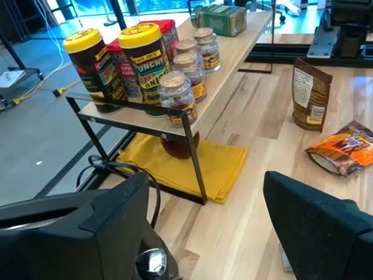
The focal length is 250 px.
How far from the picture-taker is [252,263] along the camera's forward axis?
0.323m

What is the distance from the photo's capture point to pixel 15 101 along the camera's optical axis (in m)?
2.523

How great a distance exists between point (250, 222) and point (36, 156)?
1931 mm

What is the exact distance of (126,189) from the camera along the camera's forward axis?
84mm

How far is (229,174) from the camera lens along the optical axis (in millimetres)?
424

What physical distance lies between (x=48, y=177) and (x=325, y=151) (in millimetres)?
1722

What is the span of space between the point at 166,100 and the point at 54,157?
1.800m

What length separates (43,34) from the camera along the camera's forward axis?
3869 millimetres

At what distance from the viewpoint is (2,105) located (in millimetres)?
2517

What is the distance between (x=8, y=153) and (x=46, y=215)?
7.008ft

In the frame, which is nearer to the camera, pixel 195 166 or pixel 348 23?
pixel 195 166

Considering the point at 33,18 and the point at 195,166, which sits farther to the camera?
the point at 33,18

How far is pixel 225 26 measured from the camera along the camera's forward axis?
47.2 cm

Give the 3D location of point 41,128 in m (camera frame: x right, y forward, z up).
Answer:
(-1.253, 2.120, 0.097)

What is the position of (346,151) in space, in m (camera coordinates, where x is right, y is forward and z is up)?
(0.252, 0.400, -0.019)

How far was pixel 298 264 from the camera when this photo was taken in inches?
3.17

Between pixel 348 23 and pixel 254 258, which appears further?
pixel 348 23
